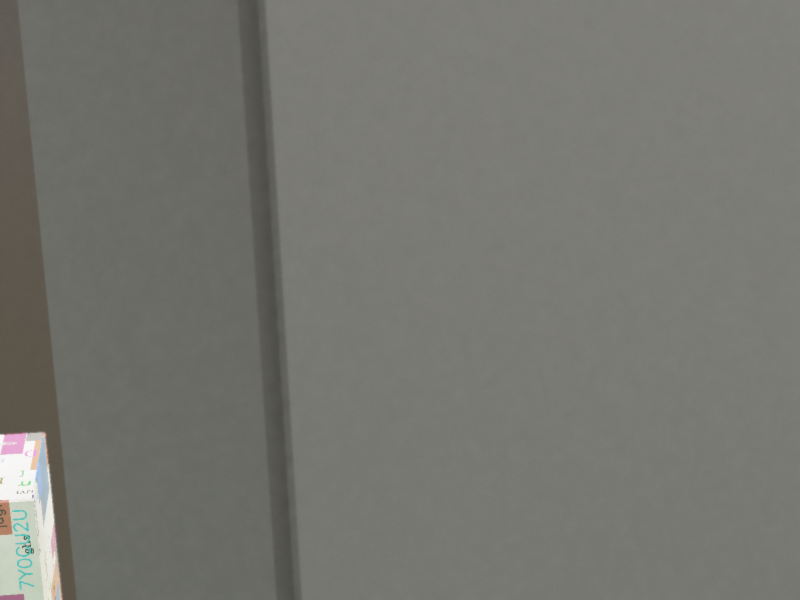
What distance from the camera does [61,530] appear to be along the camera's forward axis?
284.0 cm

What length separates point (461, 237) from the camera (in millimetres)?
424

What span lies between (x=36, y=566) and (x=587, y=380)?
51.7 cm

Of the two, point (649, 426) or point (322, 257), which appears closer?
point (322, 257)

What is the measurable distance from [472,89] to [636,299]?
0.179ft

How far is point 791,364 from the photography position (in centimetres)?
45.7

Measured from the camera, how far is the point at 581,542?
0.454m

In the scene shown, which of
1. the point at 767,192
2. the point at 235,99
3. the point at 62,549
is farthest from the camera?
the point at 62,549

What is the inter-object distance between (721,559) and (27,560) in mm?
501

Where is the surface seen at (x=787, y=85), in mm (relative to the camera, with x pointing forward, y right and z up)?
(436, 72, 40)

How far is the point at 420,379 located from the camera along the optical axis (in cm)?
43.1

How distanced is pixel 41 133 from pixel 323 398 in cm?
21.5

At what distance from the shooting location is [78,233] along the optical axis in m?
0.585

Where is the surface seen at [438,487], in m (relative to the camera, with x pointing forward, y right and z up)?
(0.439, 0.007, -0.035)

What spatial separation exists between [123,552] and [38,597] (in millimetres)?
344

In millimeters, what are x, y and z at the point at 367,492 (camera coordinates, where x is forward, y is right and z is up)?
(435, -6, -35)

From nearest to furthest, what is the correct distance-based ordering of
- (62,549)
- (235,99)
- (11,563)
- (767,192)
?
(235,99) < (767,192) < (11,563) < (62,549)

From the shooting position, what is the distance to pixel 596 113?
1.395 ft

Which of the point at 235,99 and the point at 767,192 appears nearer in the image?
the point at 235,99

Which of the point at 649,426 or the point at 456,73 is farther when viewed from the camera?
the point at 649,426

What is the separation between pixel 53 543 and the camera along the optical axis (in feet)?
3.206

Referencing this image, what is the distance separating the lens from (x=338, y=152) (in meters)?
0.411
